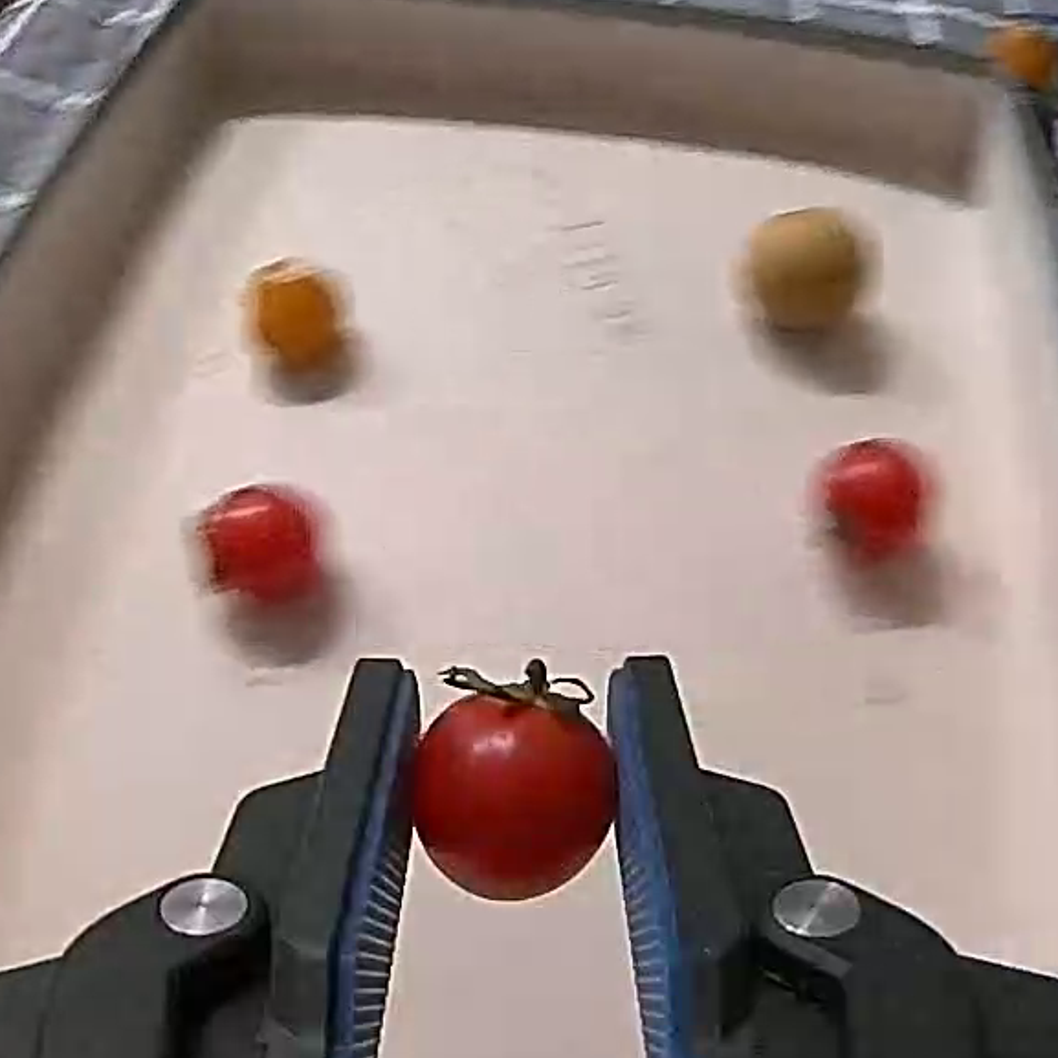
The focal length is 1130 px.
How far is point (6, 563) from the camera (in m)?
0.195
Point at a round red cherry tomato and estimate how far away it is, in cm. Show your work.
Pixel: (873, 492)
Edge pixels: (850, 444), (903, 551)
Size in the image = √((903 - 850)² + (551 - 444)²) = 119 px
Physical size ≈ 2.1 cm
Depth = focal length × physical size / size in the image = 1130 × 2.1 / 119 = 19.9 cm
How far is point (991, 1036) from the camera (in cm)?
6.7
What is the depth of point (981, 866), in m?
0.164
